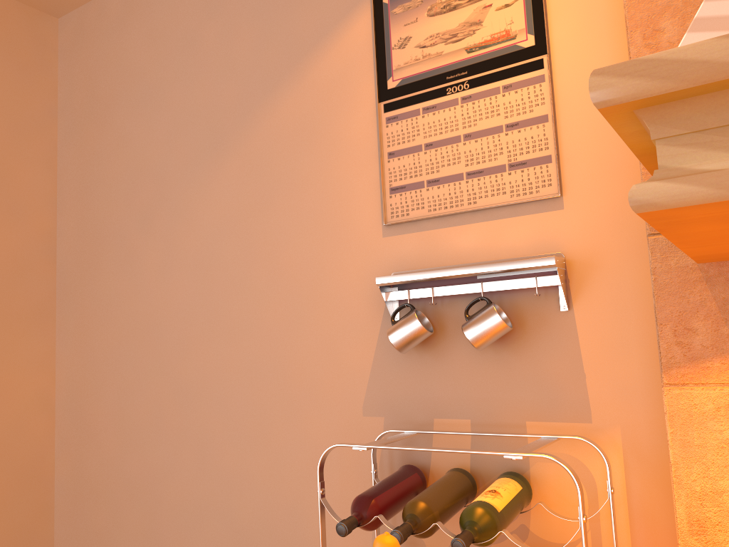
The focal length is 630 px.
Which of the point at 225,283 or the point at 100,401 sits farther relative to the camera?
the point at 100,401

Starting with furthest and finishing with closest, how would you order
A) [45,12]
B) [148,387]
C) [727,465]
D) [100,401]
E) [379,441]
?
1. [45,12]
2. [100,401]
3. [148,387]
4. [379,441]
5. [727,465]

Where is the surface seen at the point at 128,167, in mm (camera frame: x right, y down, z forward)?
(-767, -346, 2051)

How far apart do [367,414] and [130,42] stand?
4.84ft

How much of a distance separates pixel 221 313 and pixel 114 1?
119cm

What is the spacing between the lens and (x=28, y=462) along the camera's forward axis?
2081mm

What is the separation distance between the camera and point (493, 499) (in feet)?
3.70

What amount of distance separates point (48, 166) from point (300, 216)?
45.6 inches

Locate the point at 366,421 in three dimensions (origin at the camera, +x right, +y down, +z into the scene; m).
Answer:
(0.01, 0.35, 1.49)

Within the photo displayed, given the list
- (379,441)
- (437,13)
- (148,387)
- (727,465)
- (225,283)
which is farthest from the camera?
(148,387)

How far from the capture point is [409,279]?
4.51ft

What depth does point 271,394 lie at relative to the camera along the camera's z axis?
65.1 inches

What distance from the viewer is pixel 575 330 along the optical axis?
1242 mm

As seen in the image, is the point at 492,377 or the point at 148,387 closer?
the point at 492,377

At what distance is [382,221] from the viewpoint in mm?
1504

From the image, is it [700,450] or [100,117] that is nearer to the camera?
[700,450]

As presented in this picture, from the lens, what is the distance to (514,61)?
135cm

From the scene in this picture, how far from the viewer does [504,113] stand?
1.35m

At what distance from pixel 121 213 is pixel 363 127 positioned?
95 centimetres

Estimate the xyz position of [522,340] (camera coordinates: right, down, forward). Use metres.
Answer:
(0.33, 0.14, 1.30)

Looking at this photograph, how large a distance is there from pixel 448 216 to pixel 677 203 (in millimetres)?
881

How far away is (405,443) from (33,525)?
1416mm

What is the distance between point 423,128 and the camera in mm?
1459
